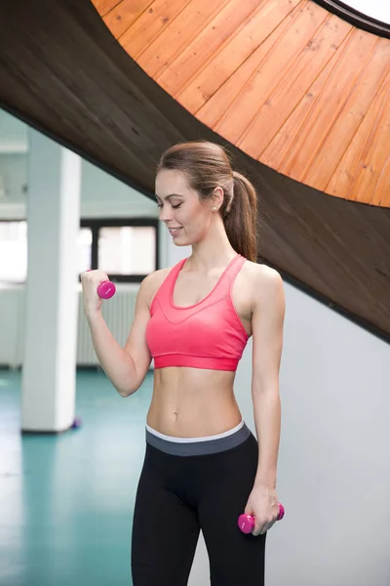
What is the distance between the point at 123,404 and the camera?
7.21 metres

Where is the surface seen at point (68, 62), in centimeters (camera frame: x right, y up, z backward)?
(-40, 74, -228)

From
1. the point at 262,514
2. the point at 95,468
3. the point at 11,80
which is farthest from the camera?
the point at 95,468

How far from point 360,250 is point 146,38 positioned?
987 millimetres

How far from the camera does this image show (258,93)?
2193 mm

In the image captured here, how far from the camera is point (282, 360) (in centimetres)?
273

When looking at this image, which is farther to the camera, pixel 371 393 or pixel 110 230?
pixel 110 230

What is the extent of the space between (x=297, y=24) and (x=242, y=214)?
95cm

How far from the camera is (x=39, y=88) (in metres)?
2.58

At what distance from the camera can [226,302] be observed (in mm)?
1502

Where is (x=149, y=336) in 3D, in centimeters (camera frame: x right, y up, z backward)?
(-10, -9, -156)

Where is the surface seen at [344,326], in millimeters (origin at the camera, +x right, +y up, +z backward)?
(568, -128, -2705)

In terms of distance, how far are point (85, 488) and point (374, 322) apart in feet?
7.88

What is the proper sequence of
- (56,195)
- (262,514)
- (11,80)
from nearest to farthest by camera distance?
(262,514) → (11,80) → (56,195)

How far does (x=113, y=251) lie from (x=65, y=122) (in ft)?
24.6

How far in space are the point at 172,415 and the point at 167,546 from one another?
0.91 feet

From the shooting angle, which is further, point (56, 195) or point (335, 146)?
point (56, 195)

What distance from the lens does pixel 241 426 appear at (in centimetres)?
154

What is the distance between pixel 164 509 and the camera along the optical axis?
1.51m

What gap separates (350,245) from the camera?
2.42 metres

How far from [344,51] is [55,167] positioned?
3946 mm

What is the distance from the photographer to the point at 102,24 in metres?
1.98

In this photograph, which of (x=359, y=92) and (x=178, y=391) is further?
(x=359, y=92)
